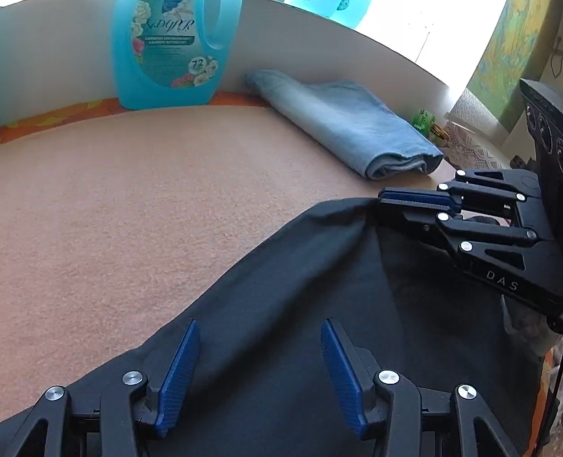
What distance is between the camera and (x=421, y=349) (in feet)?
0.520

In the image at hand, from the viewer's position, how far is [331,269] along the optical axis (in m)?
0.182

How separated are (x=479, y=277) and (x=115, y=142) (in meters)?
0.348

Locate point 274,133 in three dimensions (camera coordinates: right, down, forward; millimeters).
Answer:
(-8, -131, 369)

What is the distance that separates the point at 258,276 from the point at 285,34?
429 millimetres

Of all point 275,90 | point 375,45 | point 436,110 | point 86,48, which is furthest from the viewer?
point 436,110

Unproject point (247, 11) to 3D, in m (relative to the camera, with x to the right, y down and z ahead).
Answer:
(-0.044, -0.336, 0.332)

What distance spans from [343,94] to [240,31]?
229 millimetres

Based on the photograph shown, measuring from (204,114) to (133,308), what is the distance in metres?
0.292

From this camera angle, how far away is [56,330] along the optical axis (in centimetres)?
11.8

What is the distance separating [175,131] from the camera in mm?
300

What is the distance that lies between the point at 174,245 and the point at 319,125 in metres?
0.251

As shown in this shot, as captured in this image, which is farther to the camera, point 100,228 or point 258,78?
point 258,78

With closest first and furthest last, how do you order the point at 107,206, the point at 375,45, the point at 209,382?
1. the point at 209,382
2. the point at 107,206
3. the point at 375,45

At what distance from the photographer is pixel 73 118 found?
0.277m

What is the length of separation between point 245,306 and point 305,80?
1.585ft

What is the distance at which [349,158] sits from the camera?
1.070ft

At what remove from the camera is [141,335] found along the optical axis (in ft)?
0.457

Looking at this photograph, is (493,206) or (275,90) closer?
(493,206)

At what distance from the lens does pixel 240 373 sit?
0.124 meters

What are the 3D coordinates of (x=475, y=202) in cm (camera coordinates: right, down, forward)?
(14.5, -2.2, 17.1)

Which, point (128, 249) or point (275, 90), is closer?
point (128, 249)

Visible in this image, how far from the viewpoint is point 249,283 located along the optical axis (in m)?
0.161
